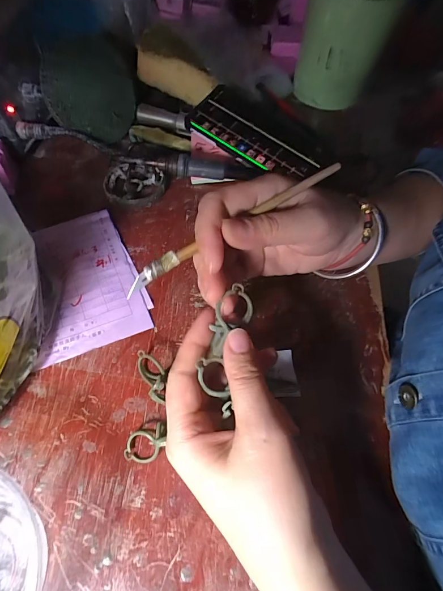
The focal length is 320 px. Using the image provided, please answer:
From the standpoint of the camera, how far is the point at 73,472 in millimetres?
212

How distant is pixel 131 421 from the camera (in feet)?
0.77

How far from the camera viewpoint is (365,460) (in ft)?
0.78

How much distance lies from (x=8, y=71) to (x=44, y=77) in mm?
40

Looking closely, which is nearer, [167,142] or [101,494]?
[101,494]

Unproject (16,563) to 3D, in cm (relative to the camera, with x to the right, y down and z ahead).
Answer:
(-12.8, 16.8, 18.2)

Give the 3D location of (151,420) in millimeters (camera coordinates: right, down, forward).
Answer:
(-54, 96, 235)

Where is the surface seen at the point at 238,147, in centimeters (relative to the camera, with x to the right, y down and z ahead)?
(1.8, -16.6, 36.7)

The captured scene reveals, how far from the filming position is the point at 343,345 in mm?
283

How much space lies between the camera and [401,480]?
0.672 feet

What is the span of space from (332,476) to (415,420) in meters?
0.07

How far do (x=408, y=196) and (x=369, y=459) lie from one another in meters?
0.24

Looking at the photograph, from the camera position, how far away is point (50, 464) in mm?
213

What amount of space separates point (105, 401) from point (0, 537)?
102mm

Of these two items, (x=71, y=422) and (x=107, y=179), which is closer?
(x=71, y=422)

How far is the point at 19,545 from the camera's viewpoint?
7.36 inches

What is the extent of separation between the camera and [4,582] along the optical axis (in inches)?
6.92

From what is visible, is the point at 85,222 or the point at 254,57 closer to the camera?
the point at 85,222

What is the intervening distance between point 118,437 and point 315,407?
0.15 meters

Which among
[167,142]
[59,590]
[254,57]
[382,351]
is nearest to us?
[59,590]

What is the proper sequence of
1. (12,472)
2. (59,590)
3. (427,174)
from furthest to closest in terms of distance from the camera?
1. (427,174)
2. (12,472)
3. (59,590)

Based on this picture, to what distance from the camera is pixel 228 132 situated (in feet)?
1.22

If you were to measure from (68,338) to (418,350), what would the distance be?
271mm
